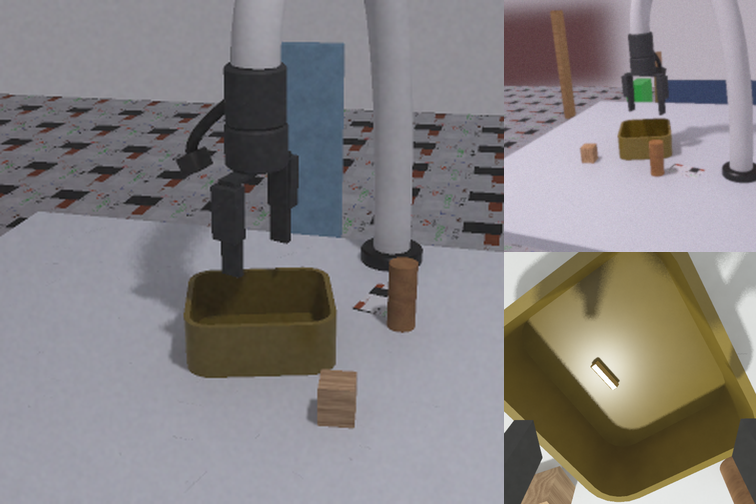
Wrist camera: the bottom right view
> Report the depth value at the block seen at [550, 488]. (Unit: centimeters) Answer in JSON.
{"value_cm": 24.7}
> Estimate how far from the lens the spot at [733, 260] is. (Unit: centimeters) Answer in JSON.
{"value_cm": 18.0}
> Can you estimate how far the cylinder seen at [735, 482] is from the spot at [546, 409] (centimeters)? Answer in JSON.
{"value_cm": 20.1}
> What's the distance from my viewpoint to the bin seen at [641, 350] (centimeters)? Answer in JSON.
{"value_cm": 21.0}
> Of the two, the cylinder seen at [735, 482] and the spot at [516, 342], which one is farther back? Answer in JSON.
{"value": "cylinder seen at [735, 482]"}
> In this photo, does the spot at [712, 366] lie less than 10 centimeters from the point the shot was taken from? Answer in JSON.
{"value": false}
